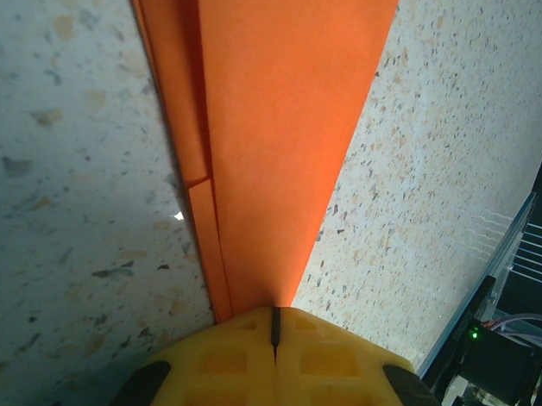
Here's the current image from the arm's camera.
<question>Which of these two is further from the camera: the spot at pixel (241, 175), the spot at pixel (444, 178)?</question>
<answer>The spot at pixel (444, 178).</answer>
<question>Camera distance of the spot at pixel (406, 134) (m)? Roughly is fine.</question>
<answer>~0.12 m.</answer>
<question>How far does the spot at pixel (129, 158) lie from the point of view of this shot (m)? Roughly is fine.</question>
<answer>~0.05 m.</answer>
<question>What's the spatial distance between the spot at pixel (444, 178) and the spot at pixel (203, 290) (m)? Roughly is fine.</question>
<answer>~0.15 m.</answer>
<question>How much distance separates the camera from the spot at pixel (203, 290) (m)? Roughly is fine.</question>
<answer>~0.07 m.</answer>
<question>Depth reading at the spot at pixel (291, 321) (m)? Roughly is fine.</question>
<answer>~0.08 m.</answer>
